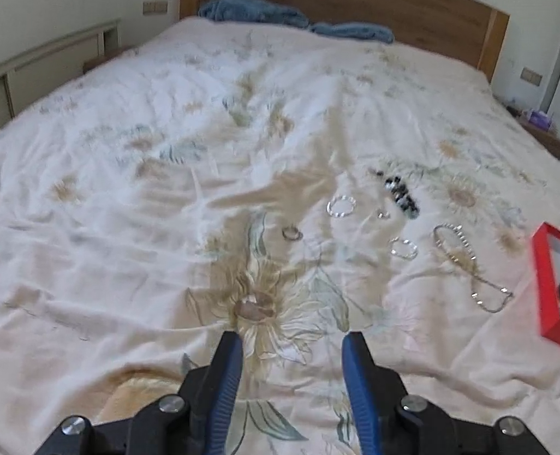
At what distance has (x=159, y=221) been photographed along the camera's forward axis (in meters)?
0.360

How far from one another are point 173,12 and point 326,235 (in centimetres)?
198.9

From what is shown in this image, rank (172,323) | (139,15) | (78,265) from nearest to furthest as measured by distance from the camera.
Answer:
(172,323), (78,265), (139,15)

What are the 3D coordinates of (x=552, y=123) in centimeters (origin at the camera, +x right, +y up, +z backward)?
(173.3, 71.7, -155.7)

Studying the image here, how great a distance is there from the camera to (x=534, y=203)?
0.516 metres

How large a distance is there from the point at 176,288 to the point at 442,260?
0.311 metres

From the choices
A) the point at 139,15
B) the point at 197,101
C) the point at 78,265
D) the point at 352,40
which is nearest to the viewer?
the point at 78,265

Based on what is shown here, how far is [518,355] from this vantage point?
0.280m

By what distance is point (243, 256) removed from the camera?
34.8 cm

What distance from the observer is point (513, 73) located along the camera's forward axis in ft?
5.239

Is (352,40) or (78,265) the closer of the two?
(78,265)

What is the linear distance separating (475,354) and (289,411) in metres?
0.202

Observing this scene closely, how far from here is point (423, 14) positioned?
1.463 m

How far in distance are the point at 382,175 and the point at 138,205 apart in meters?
0.367

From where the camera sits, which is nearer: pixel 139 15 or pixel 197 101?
pixel 197 101

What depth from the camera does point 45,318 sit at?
25.5 centimetres

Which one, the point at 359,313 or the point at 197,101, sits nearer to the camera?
the point at 359,313

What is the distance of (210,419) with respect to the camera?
75 millimetres

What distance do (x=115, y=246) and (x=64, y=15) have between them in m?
1.714

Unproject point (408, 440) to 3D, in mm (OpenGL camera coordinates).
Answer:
(30, -49, -62)

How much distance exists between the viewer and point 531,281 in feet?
1.195

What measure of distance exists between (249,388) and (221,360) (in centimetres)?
17.2

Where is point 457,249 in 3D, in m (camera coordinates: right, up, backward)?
(0.234, -0.025, -0.400)
